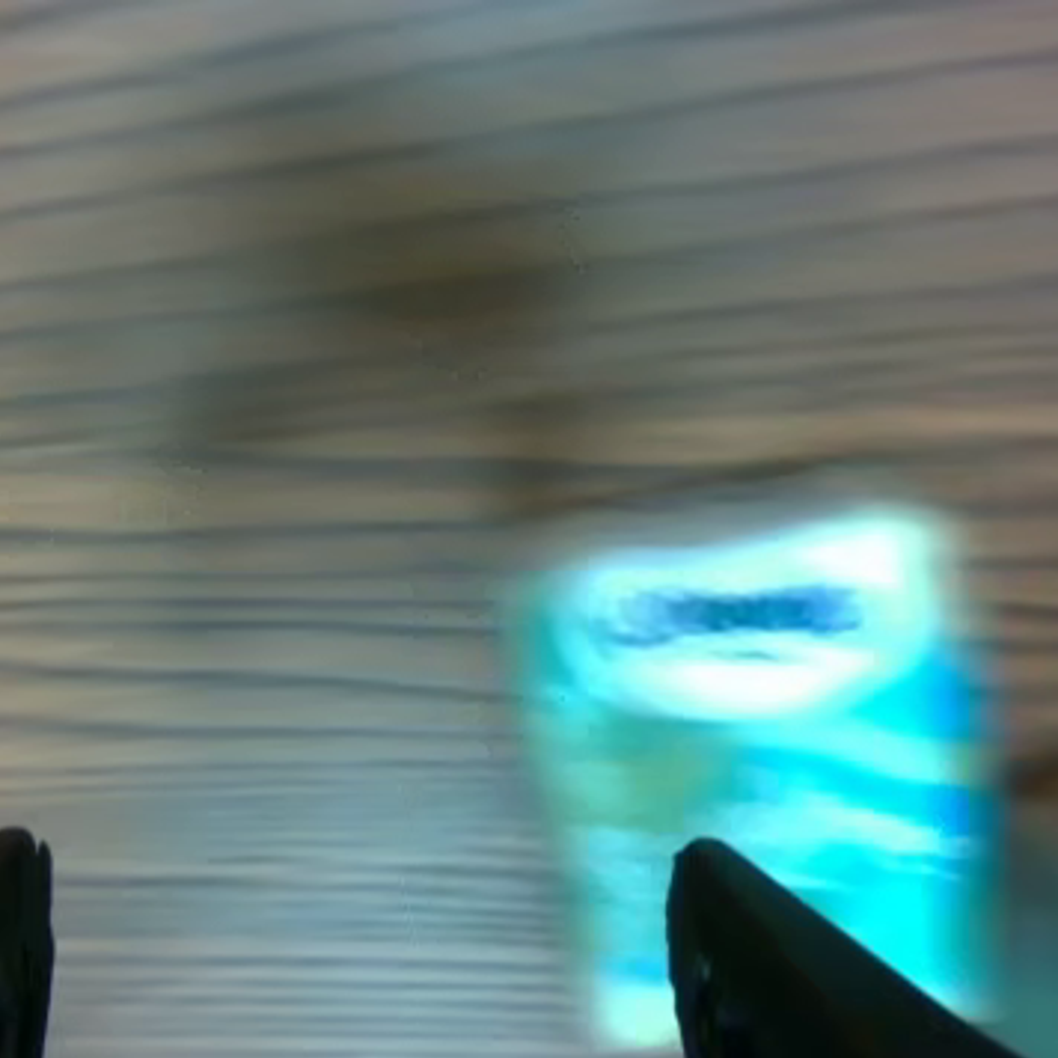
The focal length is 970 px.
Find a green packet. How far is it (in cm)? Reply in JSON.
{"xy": [738, 634], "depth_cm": 14.5}
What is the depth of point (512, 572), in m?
0.142
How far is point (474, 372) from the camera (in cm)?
13.3
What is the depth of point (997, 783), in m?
0.151
